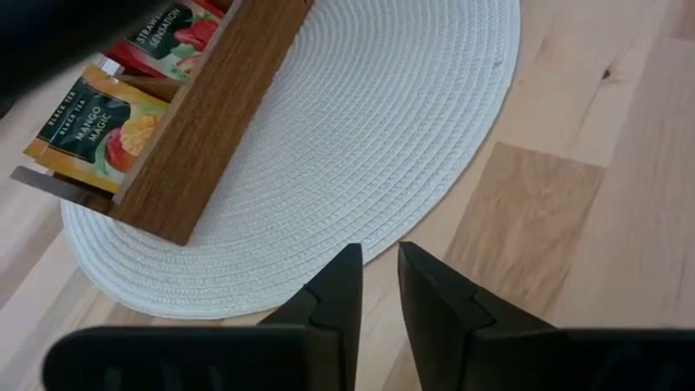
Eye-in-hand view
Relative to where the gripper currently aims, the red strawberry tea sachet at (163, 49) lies 12.8cm left and 6.9cm up.
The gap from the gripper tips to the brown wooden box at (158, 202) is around 14.2cm.
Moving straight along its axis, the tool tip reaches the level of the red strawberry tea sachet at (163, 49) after 14.0cm.
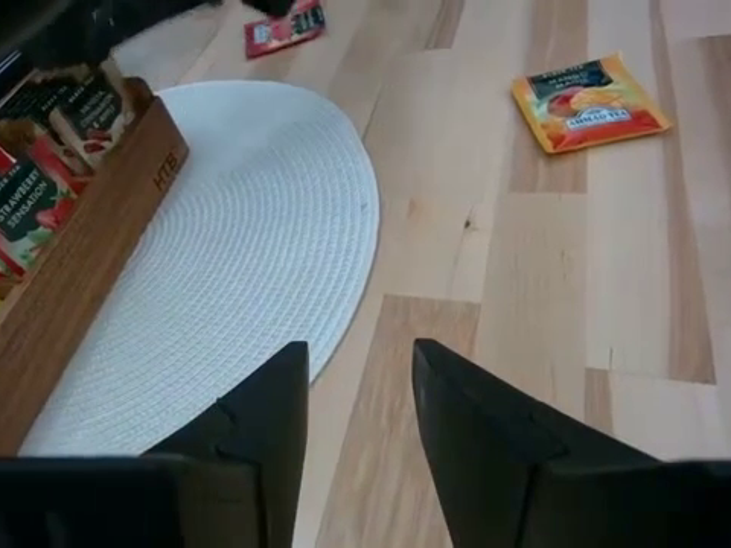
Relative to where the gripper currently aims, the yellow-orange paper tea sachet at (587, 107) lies 14.9cm right and 5.2cm up.
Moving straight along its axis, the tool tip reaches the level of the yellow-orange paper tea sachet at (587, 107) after 21.4cm.
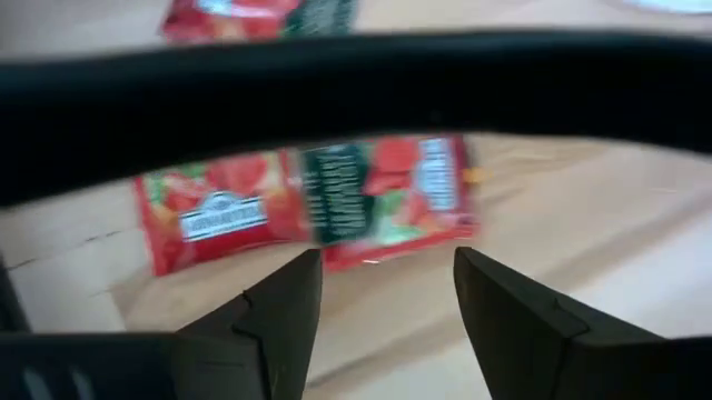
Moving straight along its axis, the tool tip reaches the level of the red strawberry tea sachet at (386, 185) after 7.2cm.
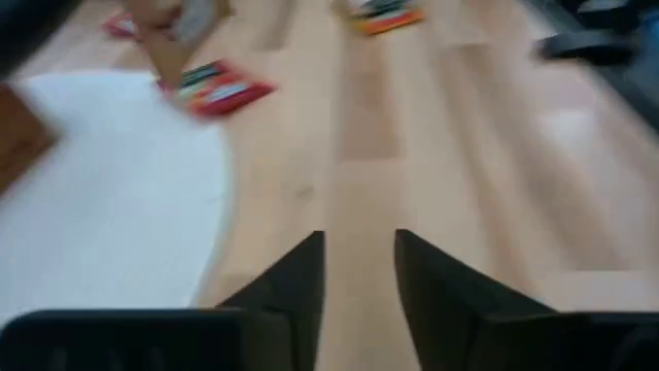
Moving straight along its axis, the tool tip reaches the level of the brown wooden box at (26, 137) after 12.9cm.
